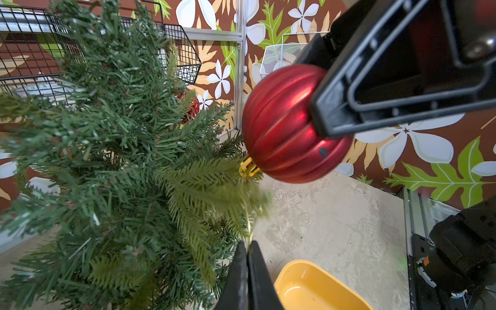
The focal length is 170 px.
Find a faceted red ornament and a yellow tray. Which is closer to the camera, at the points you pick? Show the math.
Faceted red ornament: at (288, 151), depth ≈ 7.3 cm
Yellow tray: at (307, 288), depth ≈ 32.9 cm
Comparison: 7.3 < 32.9
Answer: faceted red ornament
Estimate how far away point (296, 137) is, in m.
0.07
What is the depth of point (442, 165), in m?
0.52
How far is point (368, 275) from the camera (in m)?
0.37
